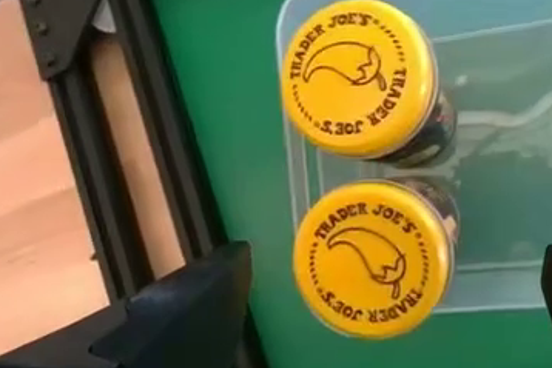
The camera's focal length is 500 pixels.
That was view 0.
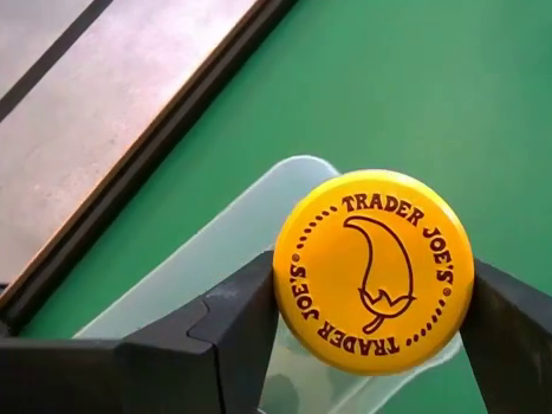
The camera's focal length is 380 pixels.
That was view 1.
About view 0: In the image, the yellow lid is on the right.
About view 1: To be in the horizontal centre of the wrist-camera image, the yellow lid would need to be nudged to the left.
